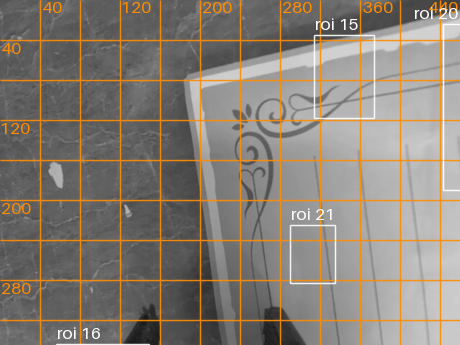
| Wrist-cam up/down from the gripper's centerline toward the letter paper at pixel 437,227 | up |
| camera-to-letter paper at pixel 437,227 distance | 9 cm |
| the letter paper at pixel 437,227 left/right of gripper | right |
